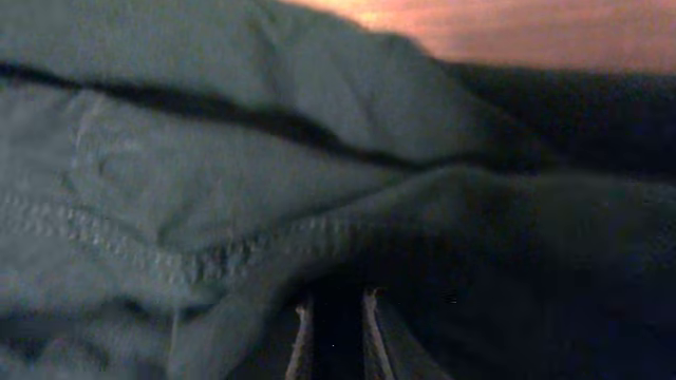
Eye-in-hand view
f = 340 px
Q: What planar nudge makes the fingers point straight at the cloth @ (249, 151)? Roughly is fine.
A: Left: 0.03 m, up: 0.03 m.
Q: How far in front of the end effector tip, along its axis, is the cloth? Roughly is fine.
A: Approx. 0.04 m.
